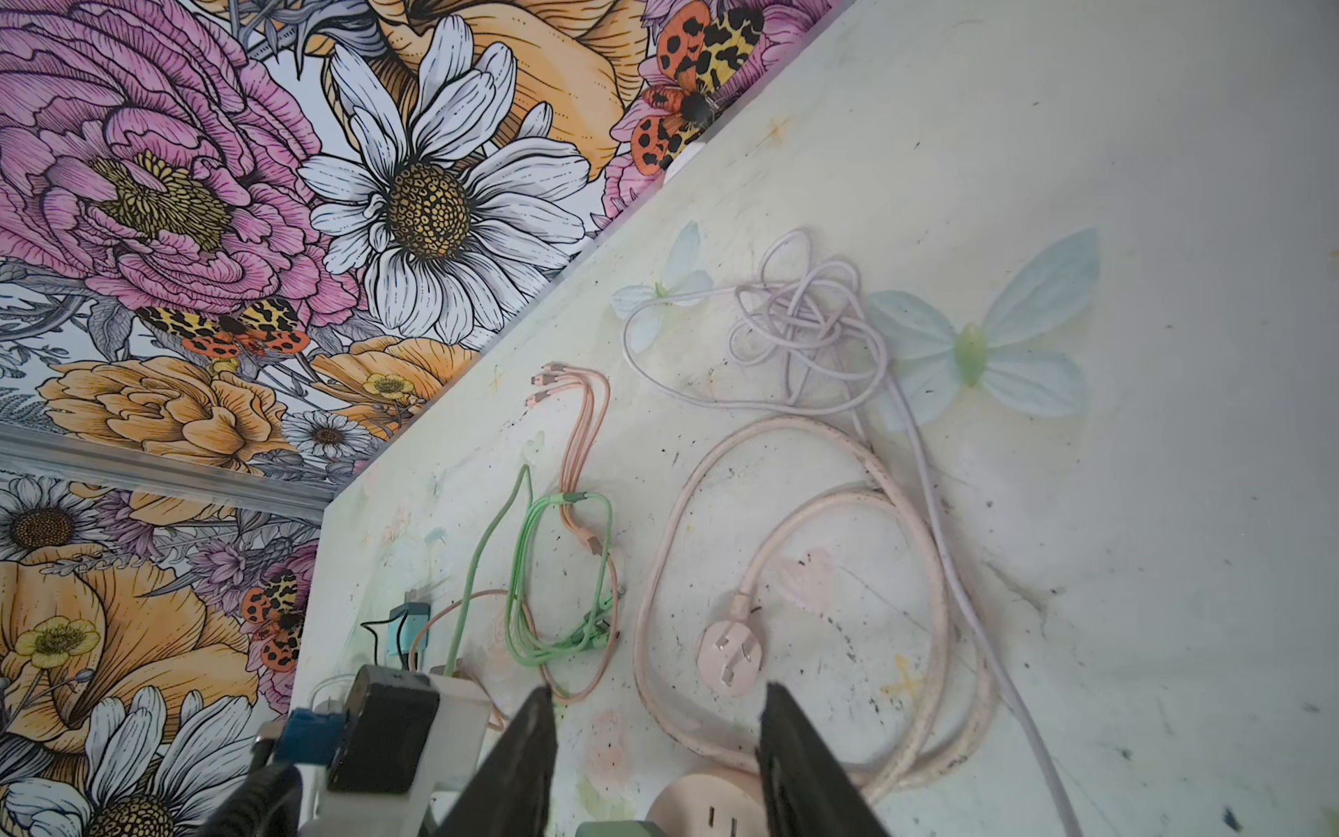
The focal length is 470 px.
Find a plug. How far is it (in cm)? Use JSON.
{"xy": [727, 646], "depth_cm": 25.3}
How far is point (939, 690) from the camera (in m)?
0.207
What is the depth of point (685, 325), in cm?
37.7
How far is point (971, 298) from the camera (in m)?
0.246
